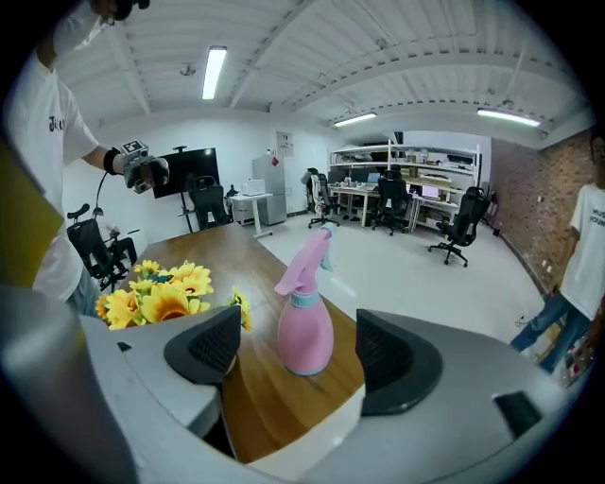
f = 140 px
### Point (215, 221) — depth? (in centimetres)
194.5 cm

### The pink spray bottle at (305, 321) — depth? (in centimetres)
13.8 cm

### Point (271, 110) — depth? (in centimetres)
258.2 cm

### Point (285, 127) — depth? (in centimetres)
289.1 cm

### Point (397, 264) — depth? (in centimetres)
160.5 cm

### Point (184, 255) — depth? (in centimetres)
51.7 cm

